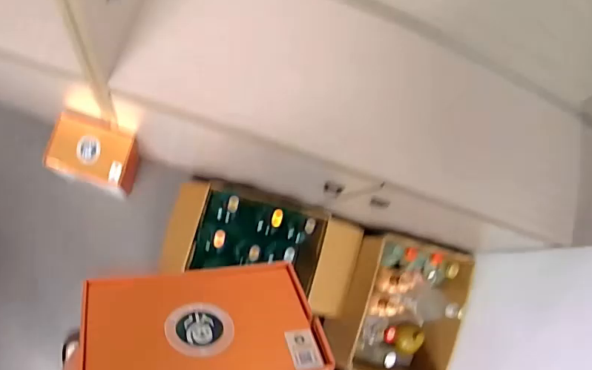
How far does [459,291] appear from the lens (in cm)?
126.1

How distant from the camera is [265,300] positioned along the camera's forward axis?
1.128 feet

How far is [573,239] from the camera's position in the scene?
3.111 ft

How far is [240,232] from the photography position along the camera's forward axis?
3.659 feet

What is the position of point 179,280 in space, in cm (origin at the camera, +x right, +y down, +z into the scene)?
(-9.0, 7.7, 35.0)

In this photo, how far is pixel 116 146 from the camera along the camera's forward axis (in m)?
0.914

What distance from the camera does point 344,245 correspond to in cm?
120.2

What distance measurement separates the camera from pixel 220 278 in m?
0.355

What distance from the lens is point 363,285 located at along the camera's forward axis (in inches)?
47.81

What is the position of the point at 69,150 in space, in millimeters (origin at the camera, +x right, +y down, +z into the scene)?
(-471, -67, 873)

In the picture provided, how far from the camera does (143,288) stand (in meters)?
0.335

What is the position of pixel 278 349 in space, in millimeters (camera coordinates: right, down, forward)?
(-8, 117, 310)
